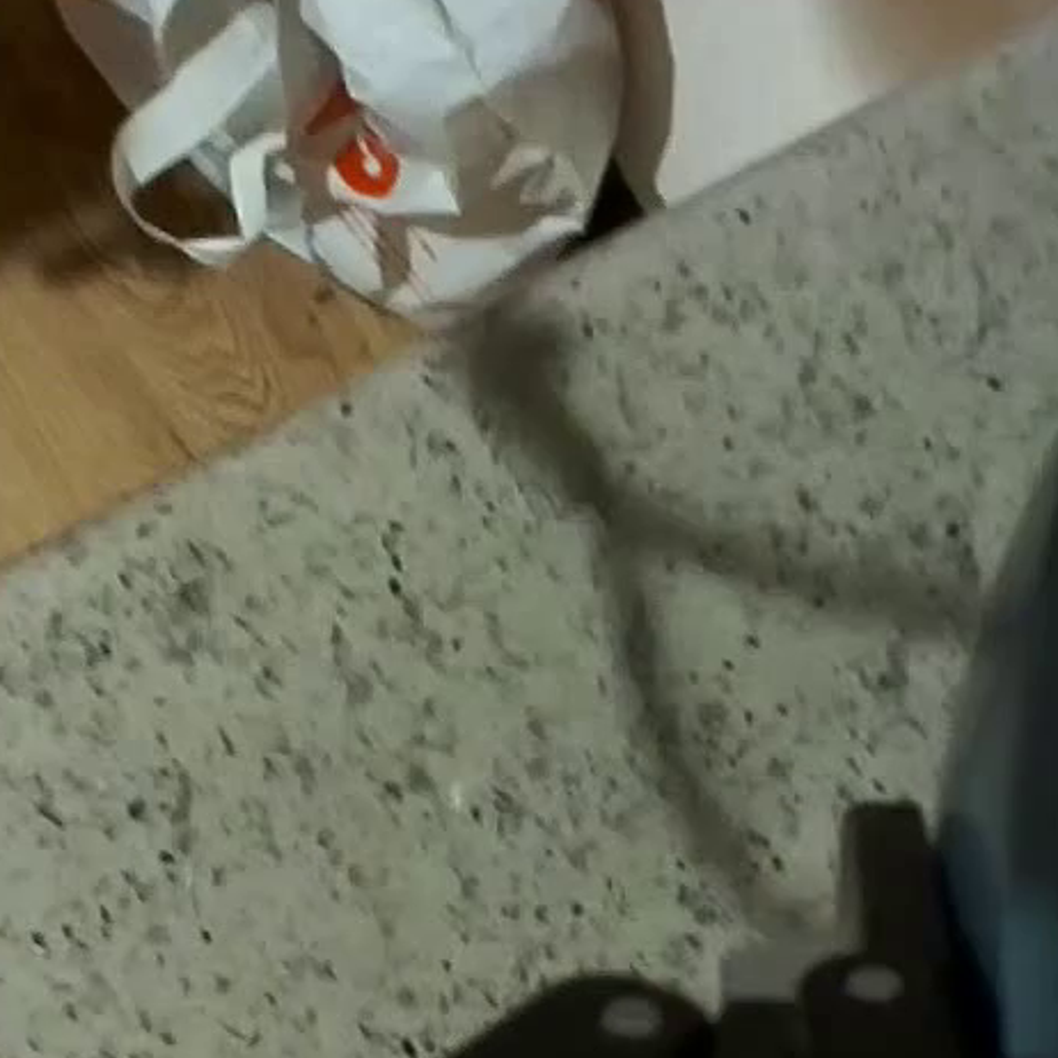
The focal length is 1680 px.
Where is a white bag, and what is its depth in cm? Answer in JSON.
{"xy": [369, 74], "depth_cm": 79.6}
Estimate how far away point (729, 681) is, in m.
0.315
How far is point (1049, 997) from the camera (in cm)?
12.3
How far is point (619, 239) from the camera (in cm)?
31.2
